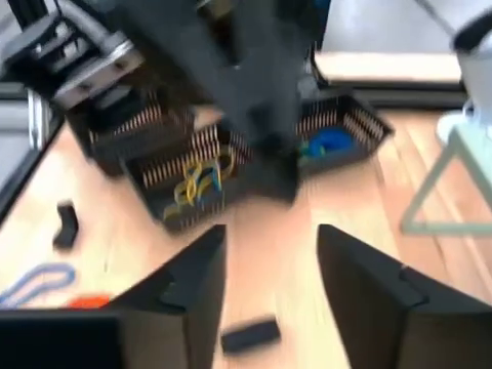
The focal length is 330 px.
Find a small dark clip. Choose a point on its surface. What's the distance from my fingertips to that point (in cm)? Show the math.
Where the fingertips would meet: at (276, 239), depth ≈ 10.9 cm
Small dark clip: at (251, 333), depth ≈ 30.2 cm
Forward = object depth − fingertip depth = 30.2 − 10.9 = 19.3 cm
Right of the fingertips ≈ -0.4 cm
Down from the fingertips ≈ 11.9 cm
Total distance = √(forward² + right² + down²) = √(19.3² + (-0.4)² + 11.9²) = 22.7 cm
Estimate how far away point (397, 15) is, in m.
2.914
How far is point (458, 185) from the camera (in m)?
0.448
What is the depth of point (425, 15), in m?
2.923
